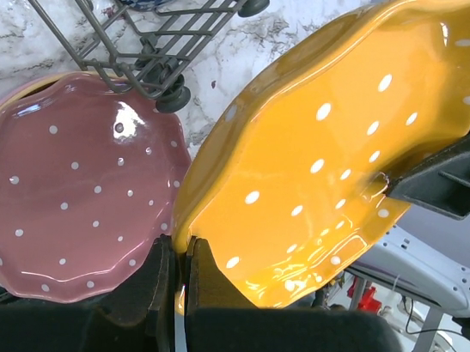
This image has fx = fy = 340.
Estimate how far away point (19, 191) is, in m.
0.248
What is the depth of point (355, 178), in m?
0.216
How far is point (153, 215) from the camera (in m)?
0.348
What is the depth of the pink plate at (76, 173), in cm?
26.9
